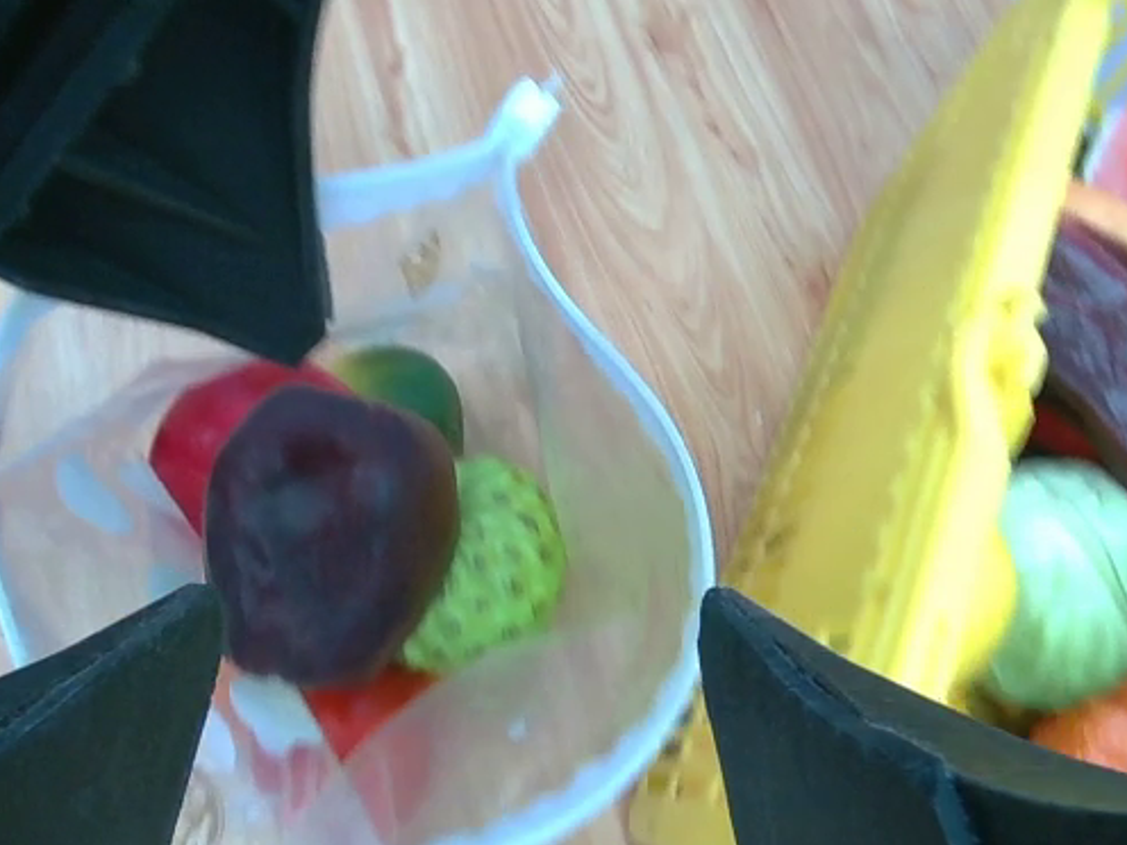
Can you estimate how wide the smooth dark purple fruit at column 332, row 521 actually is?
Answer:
~7 cm.
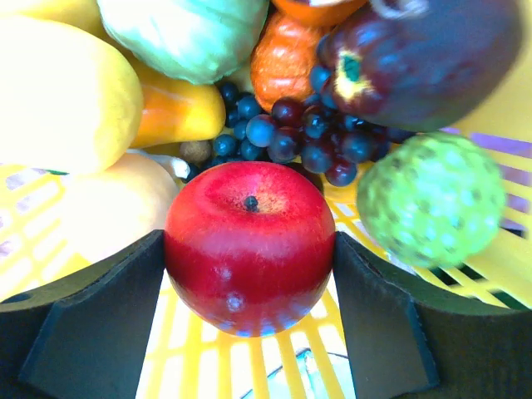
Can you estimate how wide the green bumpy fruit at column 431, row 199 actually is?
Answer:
~7 cm.
